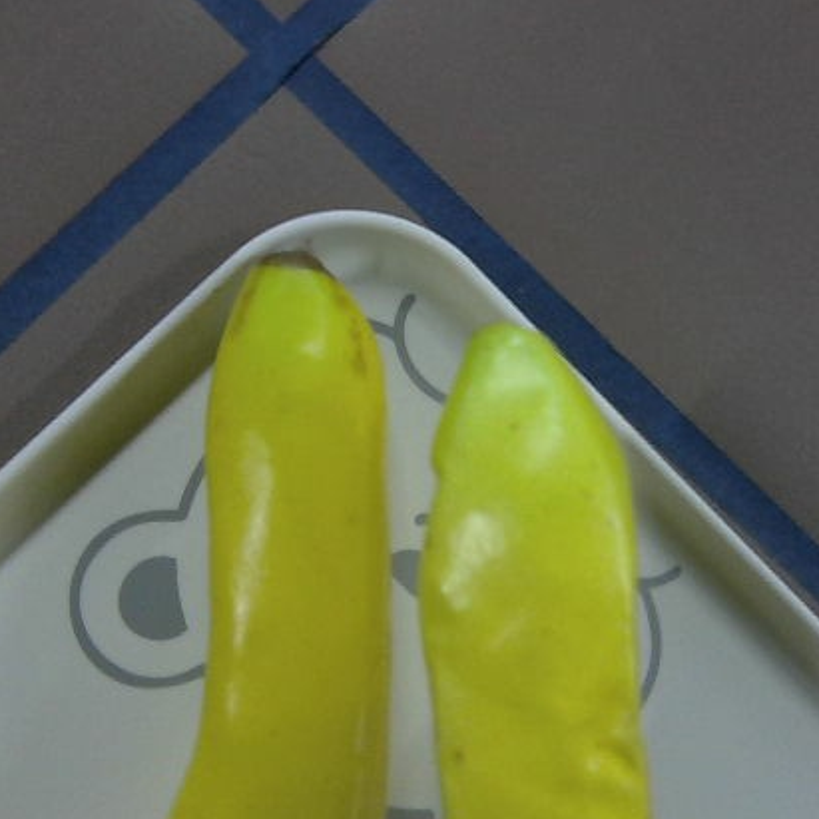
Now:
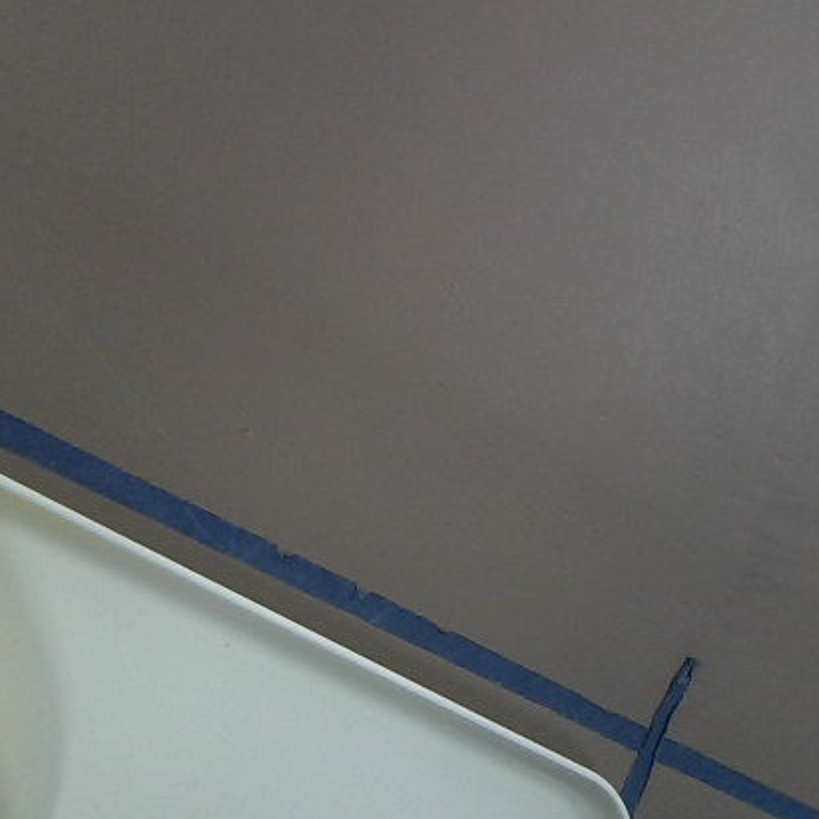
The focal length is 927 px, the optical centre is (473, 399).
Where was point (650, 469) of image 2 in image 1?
out of view
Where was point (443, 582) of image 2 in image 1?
out of view
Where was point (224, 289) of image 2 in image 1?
out of view
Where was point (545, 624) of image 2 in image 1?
out of view
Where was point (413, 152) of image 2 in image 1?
out of view
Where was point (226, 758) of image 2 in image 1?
out of view
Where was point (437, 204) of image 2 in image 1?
out of view
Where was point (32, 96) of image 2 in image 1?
out of view
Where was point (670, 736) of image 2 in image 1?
out of view
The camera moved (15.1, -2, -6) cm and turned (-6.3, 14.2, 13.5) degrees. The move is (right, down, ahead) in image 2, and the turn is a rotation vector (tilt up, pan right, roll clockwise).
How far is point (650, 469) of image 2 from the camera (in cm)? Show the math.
Same point in image 1: out of view, so can't triangulate
Depth ~ 36.9 cm
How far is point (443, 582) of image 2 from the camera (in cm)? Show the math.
Same point in image 1: out of view, so can't triangulate
Depth ~ 33.3 cm
